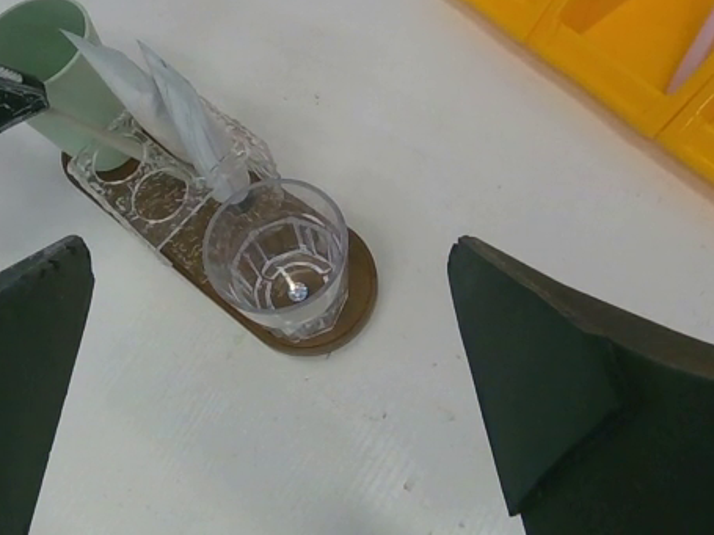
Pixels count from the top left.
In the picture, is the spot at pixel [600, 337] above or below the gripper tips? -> Below
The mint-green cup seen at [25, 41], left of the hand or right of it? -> Left
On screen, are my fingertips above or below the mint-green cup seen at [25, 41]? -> Below
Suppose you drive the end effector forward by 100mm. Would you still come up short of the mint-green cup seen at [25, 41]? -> Yes
